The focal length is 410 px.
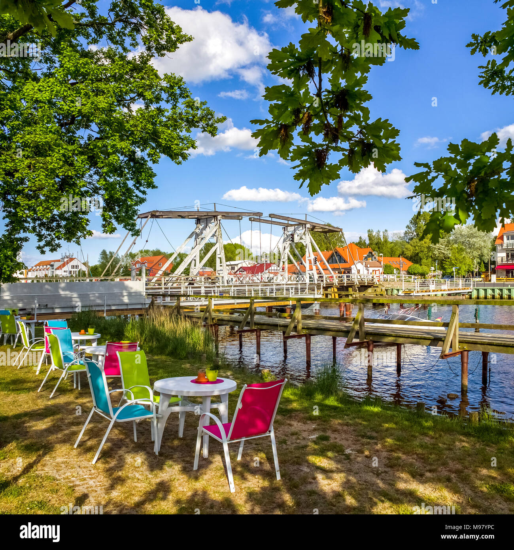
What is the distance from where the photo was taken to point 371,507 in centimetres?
333

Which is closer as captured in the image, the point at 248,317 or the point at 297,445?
the point at 297,445

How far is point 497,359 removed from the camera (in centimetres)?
1420

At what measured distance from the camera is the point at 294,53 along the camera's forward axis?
231 cm

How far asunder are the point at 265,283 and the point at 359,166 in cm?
2815

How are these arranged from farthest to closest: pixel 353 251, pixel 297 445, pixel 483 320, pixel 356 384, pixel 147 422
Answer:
pixel 353 251 → pixel 483 320 → pixel 356 384 → pixel 147 422 → pixel 297 445

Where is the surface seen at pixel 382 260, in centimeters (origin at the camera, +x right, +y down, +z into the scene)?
(2420, -277, 7906)

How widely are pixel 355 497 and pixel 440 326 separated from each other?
625cm

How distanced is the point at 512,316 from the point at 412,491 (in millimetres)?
33462

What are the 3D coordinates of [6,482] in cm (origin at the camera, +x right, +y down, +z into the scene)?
(-224, 185, 368)

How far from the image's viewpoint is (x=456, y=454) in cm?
450

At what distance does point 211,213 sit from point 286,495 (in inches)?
1034

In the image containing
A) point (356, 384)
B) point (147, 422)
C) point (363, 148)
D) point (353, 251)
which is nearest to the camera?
point (363, 148)

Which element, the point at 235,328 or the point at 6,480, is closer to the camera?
the point at 6,480

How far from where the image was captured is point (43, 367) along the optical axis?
887 cm

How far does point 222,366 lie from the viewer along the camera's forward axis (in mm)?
9742

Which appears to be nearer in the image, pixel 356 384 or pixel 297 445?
pixel 297 445

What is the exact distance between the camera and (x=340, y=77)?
94.7 inches

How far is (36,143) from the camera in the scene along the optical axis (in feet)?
35.9

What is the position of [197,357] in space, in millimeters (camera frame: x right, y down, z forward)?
(-1524, 2097, 10469)

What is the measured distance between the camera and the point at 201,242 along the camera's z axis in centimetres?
2900

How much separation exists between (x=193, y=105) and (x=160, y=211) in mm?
12971

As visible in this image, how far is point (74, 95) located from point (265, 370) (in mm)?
9667
